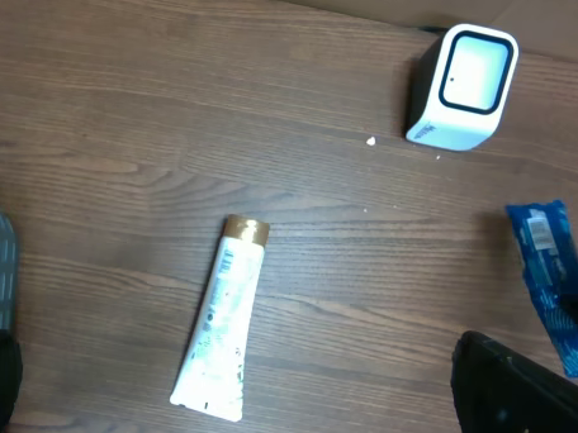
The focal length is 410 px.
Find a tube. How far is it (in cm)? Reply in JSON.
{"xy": [207, 391], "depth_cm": 43.3}
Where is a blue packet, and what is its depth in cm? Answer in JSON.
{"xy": [553, 270], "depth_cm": 41.2}
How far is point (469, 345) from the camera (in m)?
0.084
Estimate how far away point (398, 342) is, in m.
0.478
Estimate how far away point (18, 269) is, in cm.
45.8
